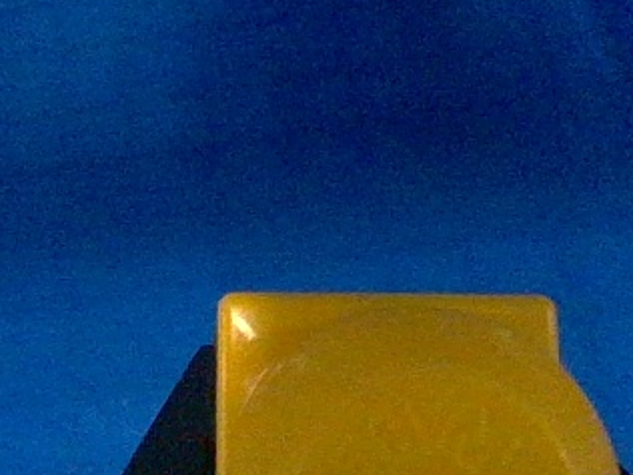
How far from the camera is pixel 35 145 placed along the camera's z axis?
1.129 ft

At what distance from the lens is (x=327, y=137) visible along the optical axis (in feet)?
1.131

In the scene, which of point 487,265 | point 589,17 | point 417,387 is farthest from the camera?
point 589,17

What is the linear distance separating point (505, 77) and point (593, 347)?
12.6 cm

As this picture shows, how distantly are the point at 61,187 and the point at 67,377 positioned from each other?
8.5cm

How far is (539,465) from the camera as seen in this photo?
66 millimetres

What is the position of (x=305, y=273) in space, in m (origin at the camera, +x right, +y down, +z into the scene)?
(-0.005, 0.014, 0.315)

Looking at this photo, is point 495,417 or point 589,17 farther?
point 589,17

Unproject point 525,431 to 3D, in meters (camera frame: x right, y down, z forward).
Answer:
(0.017, 0.016, 0.067)

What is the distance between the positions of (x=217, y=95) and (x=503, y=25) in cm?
13.5

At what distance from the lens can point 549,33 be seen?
36.8 cm

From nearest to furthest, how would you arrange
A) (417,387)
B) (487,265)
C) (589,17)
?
(417,387), (487,265), (589,17)

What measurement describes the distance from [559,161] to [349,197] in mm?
89

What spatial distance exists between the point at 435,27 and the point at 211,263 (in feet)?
0.505

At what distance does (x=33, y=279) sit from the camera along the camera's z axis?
0.315 metres

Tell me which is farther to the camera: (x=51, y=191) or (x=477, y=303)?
(x=51, y=191)

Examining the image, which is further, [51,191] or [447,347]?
[51,191]

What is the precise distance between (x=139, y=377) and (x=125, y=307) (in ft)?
0.098

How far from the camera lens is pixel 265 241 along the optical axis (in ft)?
1.055

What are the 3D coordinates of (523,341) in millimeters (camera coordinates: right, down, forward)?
(18, 9, 73)

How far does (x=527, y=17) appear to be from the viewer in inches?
14.64

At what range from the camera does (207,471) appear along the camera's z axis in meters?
0.069

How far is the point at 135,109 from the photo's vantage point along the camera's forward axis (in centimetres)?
35.2
